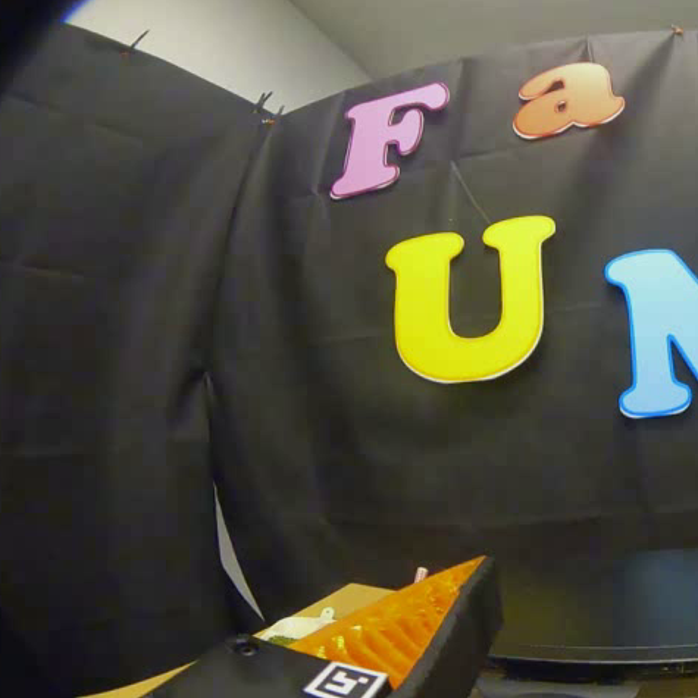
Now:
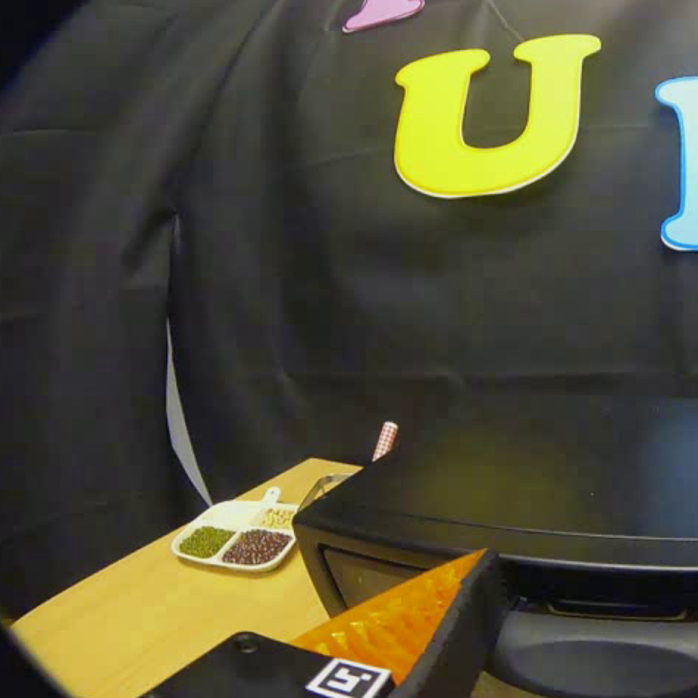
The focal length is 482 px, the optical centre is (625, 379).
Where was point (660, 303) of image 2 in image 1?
[624, 461]
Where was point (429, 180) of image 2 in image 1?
[428, 366]
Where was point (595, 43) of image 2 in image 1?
[551, 225]
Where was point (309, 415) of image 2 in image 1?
[346, 551]
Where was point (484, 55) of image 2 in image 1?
[458, 239]
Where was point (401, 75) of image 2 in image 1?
[390, 257]
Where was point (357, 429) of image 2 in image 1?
[389, 565]
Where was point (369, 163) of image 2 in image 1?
[375, 345]
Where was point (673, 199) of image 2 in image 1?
[627, 373]
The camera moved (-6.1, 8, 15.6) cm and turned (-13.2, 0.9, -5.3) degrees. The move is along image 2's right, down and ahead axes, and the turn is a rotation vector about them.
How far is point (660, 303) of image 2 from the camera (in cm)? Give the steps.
Match in image 1: (624, 461)
Lens distortion: too large to triangulate
Depth by eye ≈ 60.7 cm
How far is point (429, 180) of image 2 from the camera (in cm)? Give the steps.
Match in image 1: (428, 366)
Lens distortion: too large to triangulate
Depth by eye ≈ 58.7 cm
